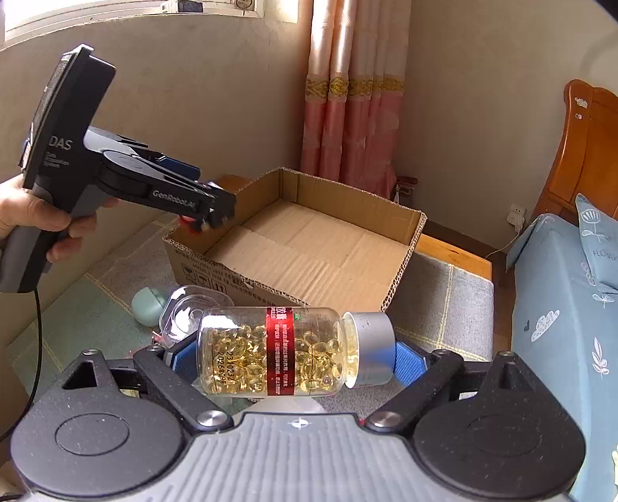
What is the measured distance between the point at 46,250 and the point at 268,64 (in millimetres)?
631

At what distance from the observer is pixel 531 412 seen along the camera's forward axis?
0.046 m

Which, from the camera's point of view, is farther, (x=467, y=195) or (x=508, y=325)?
(x=467, y=195)

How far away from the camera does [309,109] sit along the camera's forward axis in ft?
2.372

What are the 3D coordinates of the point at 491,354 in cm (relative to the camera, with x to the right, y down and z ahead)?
(23.9, 13.0, 31.2)

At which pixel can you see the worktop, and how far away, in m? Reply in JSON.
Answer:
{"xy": [448, 303], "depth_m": 0.375}

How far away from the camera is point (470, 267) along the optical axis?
44.0 centimetres

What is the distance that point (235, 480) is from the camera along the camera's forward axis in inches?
1.44

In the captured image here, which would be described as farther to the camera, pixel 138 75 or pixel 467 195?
pixel 467 195

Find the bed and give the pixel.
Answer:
[566, 330]

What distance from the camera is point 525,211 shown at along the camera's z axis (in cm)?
114.8

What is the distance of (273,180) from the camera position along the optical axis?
48.4 cm

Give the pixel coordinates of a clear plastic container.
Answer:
(184, 315)

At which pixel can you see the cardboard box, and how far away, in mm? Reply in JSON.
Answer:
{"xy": [310, 248], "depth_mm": 421}

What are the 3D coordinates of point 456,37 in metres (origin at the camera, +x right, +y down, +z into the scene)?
(0.641, -0.927, 0.898)

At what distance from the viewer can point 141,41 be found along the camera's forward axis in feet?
0.996

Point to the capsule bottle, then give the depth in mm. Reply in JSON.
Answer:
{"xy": [286, 350], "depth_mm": 110}

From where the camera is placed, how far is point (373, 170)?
1067 mm

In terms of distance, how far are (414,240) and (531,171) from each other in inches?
46.81

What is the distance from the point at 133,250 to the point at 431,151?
1.302 metres

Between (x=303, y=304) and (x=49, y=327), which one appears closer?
(x=303, y=304)

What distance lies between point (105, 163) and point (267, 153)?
0.640 metres
